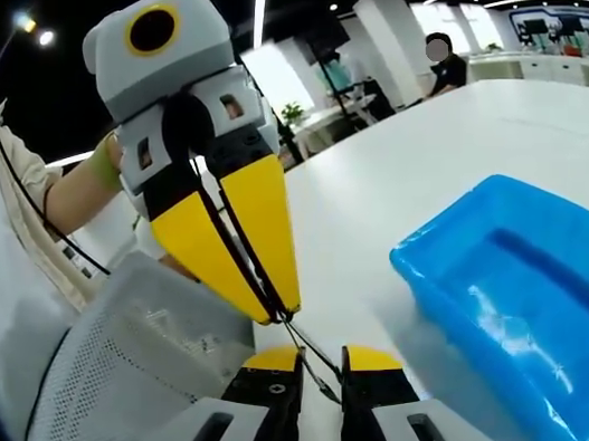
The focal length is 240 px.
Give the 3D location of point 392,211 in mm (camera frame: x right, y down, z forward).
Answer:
(119, -12, 271)

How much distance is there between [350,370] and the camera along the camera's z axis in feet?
0.244

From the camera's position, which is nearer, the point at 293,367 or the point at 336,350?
the point at 293,367

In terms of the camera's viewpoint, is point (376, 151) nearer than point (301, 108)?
Yes

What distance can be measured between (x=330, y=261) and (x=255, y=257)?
0.656ft

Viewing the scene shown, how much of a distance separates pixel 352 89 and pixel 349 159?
4.585 ft

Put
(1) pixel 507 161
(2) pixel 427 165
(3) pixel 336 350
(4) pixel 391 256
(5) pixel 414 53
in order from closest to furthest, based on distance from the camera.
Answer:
(4) pixel 391 256 < (3) pixel 336 350 < (1) pixel 507 161 < (2) pixel 427 165 < (5) pixel 414 53

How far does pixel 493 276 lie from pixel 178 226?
0.636 feet

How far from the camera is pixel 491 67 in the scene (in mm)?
1767

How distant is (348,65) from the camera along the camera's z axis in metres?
1.507

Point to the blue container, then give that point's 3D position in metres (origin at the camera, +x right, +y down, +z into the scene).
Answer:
[519,303], at (0.147, 0.054, 0.096)

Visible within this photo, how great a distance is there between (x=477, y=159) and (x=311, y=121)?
2219 millimetres

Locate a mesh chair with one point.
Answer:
[139, 382]

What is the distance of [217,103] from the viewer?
0.321 ft

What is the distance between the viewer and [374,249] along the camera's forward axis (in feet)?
0.766

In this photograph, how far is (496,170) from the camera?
21.3cm

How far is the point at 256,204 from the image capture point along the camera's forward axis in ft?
0.236

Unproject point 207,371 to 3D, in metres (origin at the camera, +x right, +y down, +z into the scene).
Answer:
(-0.090, 0.145, 0.188)

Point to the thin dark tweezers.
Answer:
[310,352]

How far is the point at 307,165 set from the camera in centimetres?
67.6
